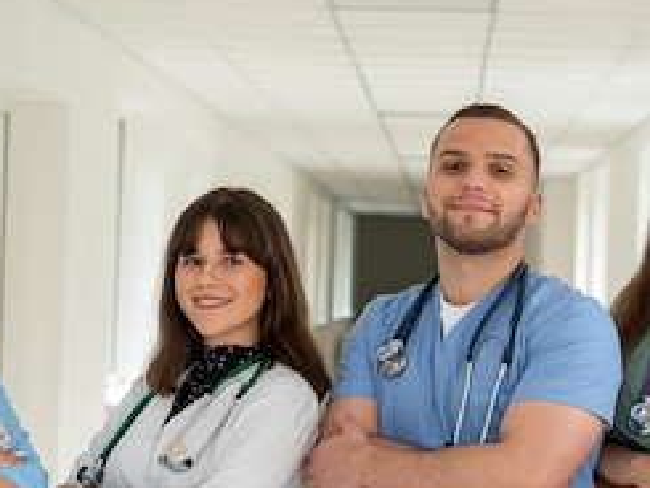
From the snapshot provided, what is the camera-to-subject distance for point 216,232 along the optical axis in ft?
7.96

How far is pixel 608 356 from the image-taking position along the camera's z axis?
235cm

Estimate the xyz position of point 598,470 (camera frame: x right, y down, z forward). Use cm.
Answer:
(41, 34, 247)

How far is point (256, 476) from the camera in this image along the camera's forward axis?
2323mm

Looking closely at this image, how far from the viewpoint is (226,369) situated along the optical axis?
2.44 m

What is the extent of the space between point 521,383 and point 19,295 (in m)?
5.03

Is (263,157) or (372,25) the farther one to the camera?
(263,157)

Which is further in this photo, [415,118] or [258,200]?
[415,118]

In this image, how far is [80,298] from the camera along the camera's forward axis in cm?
740

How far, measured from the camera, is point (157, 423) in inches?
97.0

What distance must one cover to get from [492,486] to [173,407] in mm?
511

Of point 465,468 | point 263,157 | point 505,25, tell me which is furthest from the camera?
point 263,157

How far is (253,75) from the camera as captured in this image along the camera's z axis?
29.5ft

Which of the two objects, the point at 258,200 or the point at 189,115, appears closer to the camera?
the point at 258,200

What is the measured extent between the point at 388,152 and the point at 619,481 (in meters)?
12.0

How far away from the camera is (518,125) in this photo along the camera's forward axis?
8.19ft

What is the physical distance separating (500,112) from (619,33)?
15.4 feet

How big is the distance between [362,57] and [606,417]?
19.6 ft

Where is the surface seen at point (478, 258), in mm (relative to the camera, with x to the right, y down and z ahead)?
(232, 22, 2491)

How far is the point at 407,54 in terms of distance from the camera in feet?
26.4

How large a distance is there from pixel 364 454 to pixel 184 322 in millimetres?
362

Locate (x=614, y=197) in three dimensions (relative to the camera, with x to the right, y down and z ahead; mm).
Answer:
(2133, -342, 12190)

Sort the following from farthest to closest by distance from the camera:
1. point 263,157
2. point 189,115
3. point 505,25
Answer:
point 263,157
point 189,115
point 505,25
